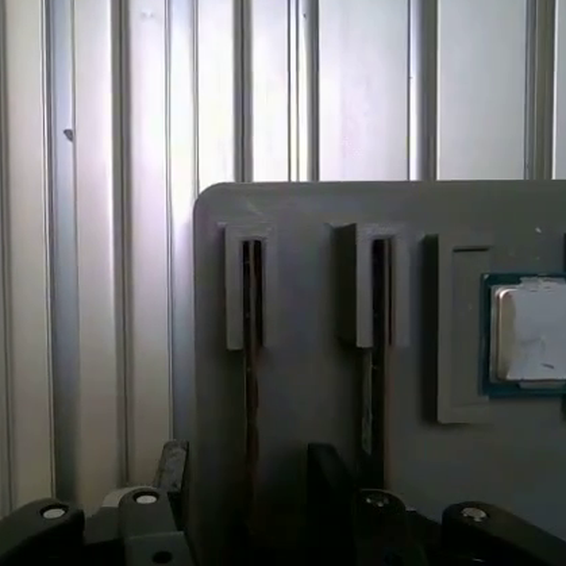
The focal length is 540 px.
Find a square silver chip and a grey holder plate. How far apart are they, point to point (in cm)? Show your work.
Square silver chip: pixel (545, 315), depth: about 15.7 cm
Grey holder plate: pixel (451, 443), depth: about 17.0 cm
Difference in the image plane: about 4.7 cm
Depth difference = 17.0 - 15.7 = 1.3 cm
Total distance = sqrt(difference in the image plane^2 + depth difference^2) = sqrt(4.7^2 + 1.3^2) = 4.9 cm
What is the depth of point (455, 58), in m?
0.17
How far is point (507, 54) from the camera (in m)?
0.17
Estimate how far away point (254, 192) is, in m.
0.17
